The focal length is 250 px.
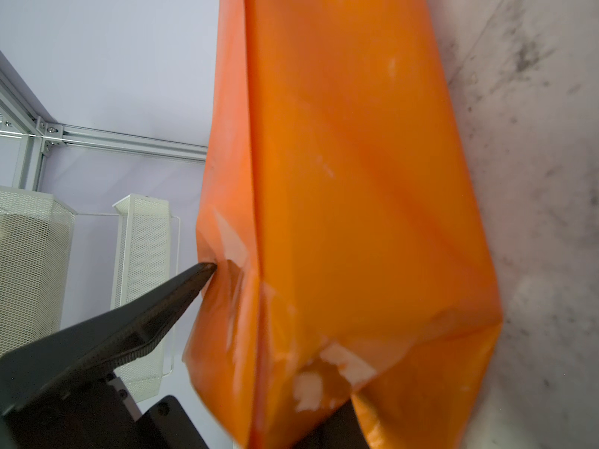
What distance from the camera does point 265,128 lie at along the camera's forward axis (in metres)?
0.063

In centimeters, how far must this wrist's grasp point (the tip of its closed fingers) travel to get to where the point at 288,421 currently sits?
4.2

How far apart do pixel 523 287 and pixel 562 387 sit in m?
0.024

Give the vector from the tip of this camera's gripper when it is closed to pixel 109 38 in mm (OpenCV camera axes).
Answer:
(-284, -302, 288)

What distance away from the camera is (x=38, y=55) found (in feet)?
1.352

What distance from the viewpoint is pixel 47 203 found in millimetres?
452

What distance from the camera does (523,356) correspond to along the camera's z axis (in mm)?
71

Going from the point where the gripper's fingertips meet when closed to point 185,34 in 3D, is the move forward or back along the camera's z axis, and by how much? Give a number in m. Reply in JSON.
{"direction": "forward", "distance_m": 0.281}

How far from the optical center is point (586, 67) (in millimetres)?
58

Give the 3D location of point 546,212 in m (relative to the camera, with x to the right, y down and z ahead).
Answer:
(0.070, -0.003, 0.066)

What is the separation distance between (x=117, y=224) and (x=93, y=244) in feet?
0.185

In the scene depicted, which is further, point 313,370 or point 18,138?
point 18,138

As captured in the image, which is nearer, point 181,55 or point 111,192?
point 181,55

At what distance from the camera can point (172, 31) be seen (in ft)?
1.223

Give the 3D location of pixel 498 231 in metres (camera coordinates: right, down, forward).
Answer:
(0.065, 0.002, 0.077)

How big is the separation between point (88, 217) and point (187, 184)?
20.3 centimetres

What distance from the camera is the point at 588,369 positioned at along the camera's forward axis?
58 millimetres

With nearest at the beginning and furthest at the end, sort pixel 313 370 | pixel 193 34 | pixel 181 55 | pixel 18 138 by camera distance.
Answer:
pixel 313 370 < pixel 193 34 < pixel 181 55 < pixel 18 138

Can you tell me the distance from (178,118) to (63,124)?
0.787 feet

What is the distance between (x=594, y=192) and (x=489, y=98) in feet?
0.134

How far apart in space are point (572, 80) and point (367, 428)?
12.2 centimetres

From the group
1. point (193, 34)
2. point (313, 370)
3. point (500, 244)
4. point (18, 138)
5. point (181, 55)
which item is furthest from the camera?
point (18, 138)

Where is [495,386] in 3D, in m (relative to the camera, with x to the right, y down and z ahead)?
(0.064, 0.049, 0.078)

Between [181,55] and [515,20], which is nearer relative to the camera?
[515,20]

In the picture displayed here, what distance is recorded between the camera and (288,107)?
0.064 metres

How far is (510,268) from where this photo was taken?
0.074 metres

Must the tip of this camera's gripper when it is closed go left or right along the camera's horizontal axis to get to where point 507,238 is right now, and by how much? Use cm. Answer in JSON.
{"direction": "right", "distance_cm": 5.8}
